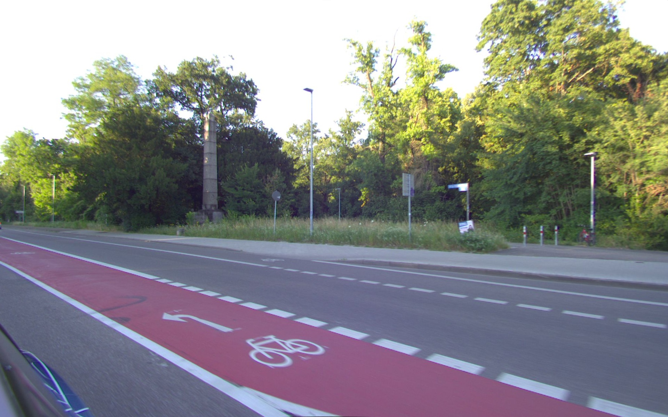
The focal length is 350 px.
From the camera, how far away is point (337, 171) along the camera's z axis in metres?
61.9

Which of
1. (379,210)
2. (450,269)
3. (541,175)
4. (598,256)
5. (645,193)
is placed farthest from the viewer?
(379,210)

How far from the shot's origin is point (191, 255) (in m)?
14.6

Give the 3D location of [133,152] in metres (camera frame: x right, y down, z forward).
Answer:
(-17.85, -4.89, 31.65)

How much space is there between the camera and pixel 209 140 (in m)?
35.7

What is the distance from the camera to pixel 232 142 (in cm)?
3762

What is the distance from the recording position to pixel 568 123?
62.6ft

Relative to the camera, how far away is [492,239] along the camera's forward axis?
14047 millimetres

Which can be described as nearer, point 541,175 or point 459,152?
point 541,175

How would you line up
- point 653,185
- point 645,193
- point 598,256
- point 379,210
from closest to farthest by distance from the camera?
point 598,256 → point 653,185 → point 645,193 → point 379,210

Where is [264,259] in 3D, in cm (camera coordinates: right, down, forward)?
(-252, 198, 1356)

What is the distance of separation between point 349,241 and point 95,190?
1008 inches

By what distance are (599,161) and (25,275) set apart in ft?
81.4

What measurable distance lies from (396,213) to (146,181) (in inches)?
885

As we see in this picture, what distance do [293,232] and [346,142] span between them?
139ft

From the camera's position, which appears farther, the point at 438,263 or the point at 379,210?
the point at 379,210

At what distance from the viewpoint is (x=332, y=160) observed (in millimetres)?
59181

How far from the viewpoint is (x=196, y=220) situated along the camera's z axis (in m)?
34.7

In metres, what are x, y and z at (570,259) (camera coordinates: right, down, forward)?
(7.81, 1.64, 11.22)

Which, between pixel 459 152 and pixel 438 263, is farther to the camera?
pixel 459 152

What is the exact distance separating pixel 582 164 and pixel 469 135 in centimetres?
2962

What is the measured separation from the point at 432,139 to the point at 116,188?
1122 inches

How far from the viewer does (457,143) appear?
48.5 m
